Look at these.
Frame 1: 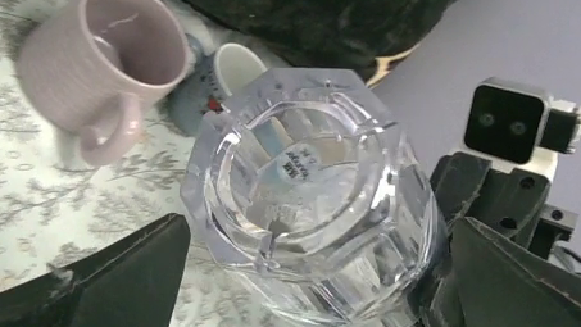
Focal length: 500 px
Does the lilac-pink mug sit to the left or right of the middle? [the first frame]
left

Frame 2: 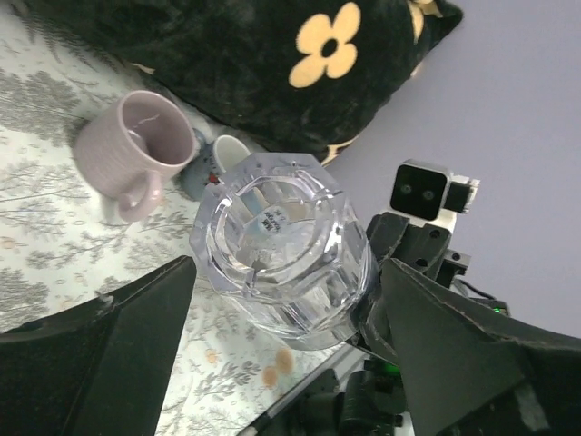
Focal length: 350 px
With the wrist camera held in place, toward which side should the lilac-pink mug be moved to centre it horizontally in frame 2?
right

